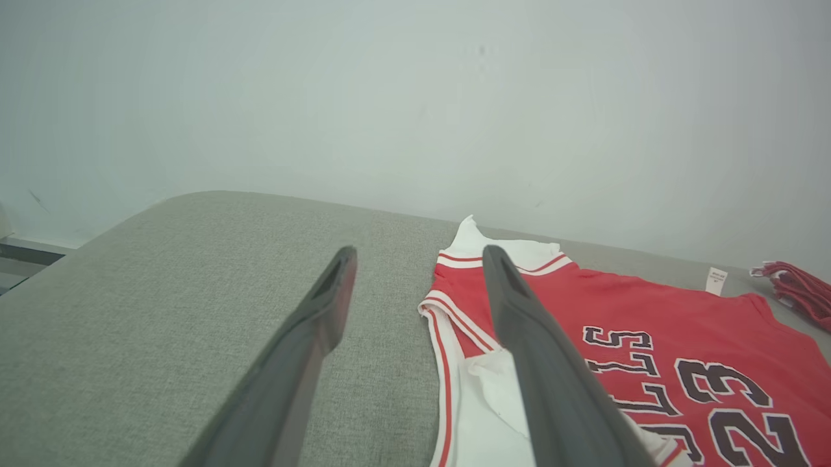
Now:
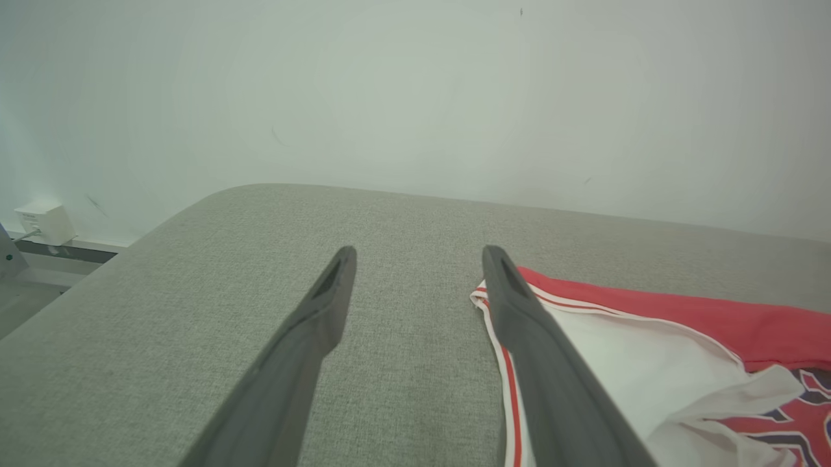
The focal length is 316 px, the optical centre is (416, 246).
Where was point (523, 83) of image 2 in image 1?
[479, 115]
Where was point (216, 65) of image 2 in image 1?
[184, 71]
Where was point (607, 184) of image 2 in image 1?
[552, 210]
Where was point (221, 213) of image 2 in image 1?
[179, 218]
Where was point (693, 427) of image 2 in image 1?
hidden
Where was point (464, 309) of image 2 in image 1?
[411, 317]
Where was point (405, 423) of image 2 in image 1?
[349, 416]
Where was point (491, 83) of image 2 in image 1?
[451, 112]
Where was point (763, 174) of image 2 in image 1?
[684, 208]
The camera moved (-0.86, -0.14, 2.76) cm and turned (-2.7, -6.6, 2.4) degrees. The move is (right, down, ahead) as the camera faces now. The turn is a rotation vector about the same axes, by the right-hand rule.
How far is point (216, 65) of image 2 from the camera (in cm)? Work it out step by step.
Match in image 1: (184, 71)
Lens distortion: too large to triangulate
Estimated depth ≈ 52.6 cm
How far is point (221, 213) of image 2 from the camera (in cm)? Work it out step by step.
Match in image 1: (179, 218)
Lens distortion: small
Without the rotation = (179, 218) rotated by (2.7, 6.6, -2.4) degrees = (230, 214)
Shift in x = 230 - 221 = 9 px, too small to triangulate
Estimated depth ≈ 36.7 cm
